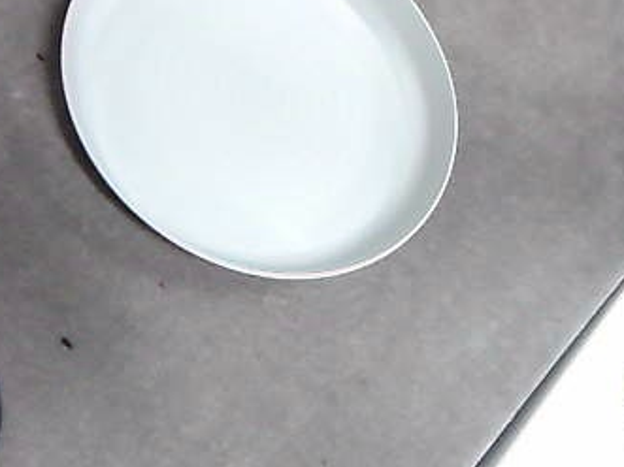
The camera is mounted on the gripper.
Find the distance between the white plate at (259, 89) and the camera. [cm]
39.6 cm
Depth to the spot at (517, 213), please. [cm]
43.5 cm
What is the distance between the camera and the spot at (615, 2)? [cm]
51.4 cm
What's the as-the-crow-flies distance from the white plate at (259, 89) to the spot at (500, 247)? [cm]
14.2 cm
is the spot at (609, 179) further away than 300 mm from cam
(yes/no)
Yes
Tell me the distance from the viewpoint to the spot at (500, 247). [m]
0.424 m
